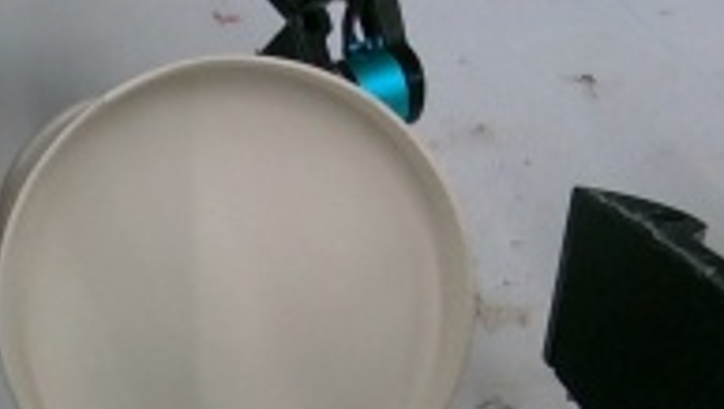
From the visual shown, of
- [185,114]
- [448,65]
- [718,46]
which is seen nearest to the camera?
[185,114]

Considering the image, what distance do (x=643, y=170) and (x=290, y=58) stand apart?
6.97 inches

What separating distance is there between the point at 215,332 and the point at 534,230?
189mm

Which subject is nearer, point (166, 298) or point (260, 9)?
point (166, 298)

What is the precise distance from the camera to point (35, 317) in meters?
0.085

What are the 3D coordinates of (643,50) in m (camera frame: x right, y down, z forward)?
(0.101, -0.056, 0.336)

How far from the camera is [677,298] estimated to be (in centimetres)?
8.5

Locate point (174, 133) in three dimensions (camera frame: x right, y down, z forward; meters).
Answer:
(-0.020, -0.008, 0.088)

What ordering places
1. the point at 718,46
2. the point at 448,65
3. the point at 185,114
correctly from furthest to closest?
the point at 718,46
the point at 448,65
the point at 185,114

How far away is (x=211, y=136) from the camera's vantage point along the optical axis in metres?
0.088

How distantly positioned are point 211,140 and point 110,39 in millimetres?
244

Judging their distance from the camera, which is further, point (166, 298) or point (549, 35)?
point (549, 35)

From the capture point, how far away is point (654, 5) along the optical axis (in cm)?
35.7

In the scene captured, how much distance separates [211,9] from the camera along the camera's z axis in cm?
33.0

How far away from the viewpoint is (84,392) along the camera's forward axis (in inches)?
3.43

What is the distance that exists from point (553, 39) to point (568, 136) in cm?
5.4

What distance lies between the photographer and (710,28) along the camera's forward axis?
35.0 cm

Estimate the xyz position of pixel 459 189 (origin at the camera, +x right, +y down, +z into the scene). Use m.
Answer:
(0.030, -0.004, 0.275)

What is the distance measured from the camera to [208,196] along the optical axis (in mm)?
89

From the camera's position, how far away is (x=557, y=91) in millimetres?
314

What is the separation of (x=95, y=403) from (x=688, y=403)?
0.198 feet

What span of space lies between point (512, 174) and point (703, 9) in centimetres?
12.8
